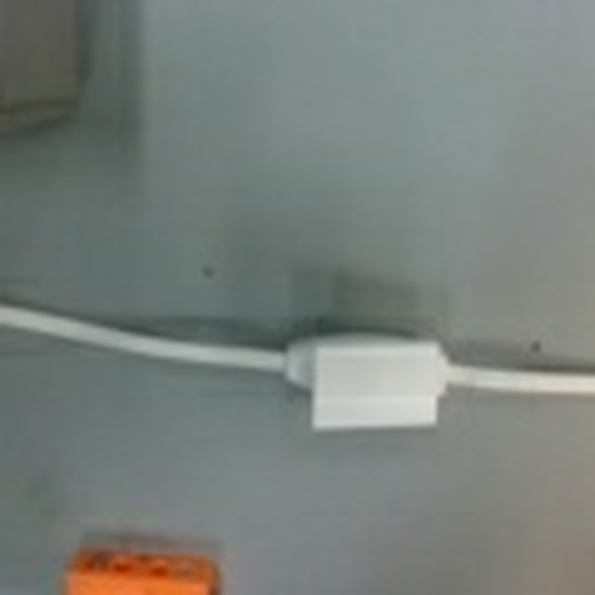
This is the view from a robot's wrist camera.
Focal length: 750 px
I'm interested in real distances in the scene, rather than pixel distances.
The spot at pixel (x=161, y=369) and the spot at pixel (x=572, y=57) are 7.1 in apart.
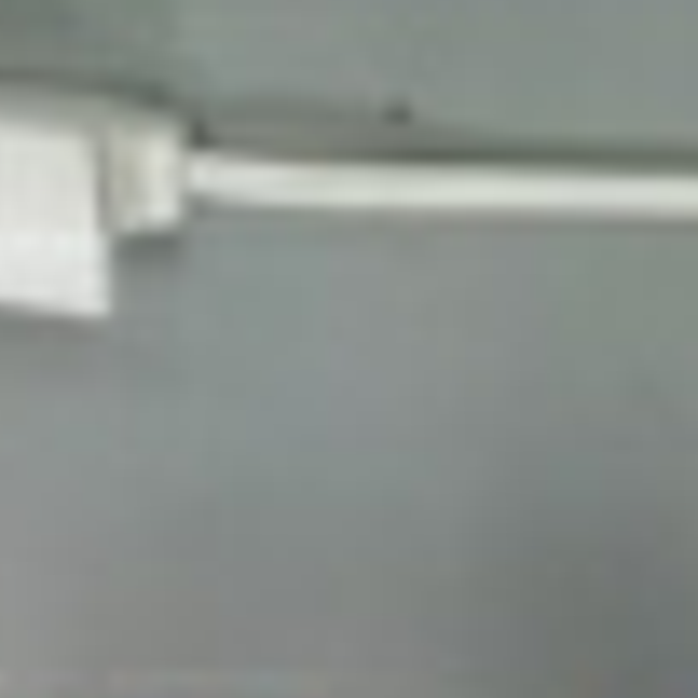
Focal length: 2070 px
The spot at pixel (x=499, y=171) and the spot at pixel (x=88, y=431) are 3.4 in apart.
